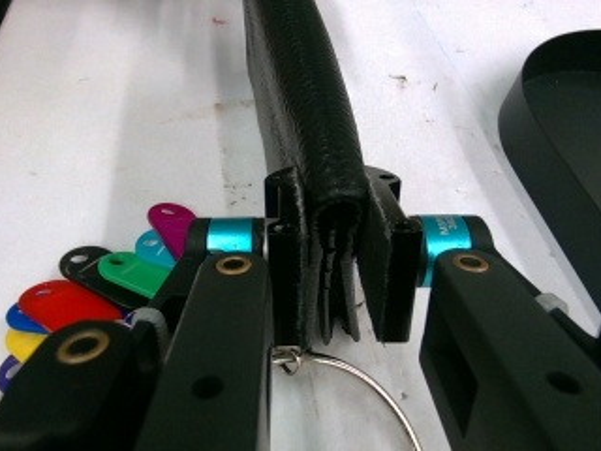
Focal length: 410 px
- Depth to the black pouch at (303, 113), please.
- about 11.4 cm
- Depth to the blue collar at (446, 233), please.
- about 9.0 cm
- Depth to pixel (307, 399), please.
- about 14.9 cm
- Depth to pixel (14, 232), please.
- about 18.2 cm
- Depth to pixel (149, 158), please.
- about 21.2 cm
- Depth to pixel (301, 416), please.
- about 14.6 cm
